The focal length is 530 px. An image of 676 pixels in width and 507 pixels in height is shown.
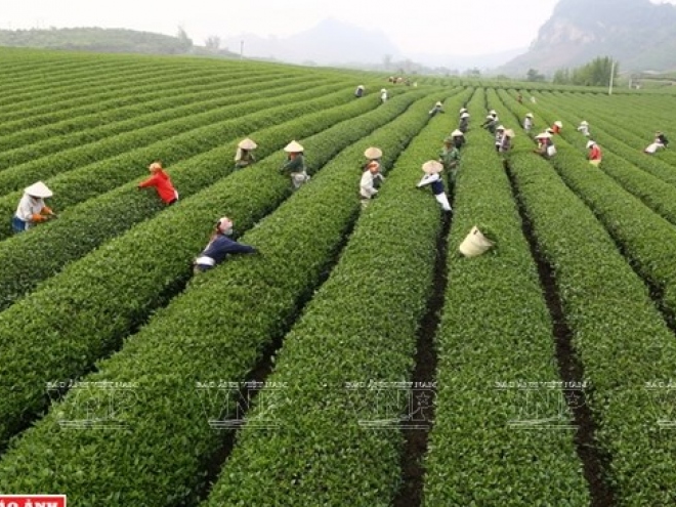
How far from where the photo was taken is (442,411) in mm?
7423

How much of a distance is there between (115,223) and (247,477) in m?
9.93

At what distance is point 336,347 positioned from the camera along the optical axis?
8.48 m

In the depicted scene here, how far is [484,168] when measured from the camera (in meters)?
20.6

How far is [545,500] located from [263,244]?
7798 mm

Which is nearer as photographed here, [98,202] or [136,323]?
[136,323]

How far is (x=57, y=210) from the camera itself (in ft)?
48.7

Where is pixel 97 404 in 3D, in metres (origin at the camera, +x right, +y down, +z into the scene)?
(-3.13, 1.96, 6.97)

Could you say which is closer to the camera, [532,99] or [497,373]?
[497,373]

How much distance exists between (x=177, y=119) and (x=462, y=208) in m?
19.0

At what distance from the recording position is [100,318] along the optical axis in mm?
9300

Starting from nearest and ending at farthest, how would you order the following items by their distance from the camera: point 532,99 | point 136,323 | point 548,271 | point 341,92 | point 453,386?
point 453,386, point 136,323, point 548,271, point 341,92, point 532,99

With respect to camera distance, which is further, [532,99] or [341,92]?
[532,99]

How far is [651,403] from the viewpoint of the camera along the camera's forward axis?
7.41 meters

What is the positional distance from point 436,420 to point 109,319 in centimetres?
591

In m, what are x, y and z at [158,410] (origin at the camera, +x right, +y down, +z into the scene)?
(-2.36, 2.06, 7.00)

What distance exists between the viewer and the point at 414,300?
1046cm

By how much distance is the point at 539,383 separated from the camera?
7845 mm

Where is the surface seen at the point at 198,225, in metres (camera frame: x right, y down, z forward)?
(-3.44, -0.68, 13.14)

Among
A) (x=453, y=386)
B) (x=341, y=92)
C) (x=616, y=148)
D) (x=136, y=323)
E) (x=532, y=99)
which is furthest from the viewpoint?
(x=532, y=99)

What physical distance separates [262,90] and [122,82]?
10.5m

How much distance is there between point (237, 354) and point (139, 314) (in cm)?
260

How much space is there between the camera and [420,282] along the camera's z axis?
444 inches
